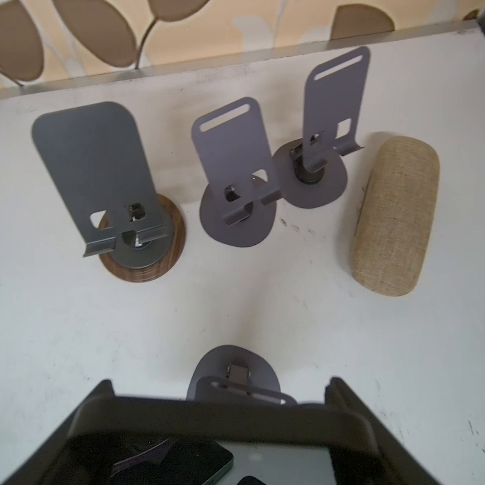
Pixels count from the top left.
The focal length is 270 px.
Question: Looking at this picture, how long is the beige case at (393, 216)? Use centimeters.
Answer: I'd say 16 cm.

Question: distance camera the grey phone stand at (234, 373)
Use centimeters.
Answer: It's roughly 24 cm from the lens.

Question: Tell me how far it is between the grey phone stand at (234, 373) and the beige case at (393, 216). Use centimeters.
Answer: It comes to 20 cm.

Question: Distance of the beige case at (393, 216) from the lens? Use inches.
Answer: Somewhere near 10 in.

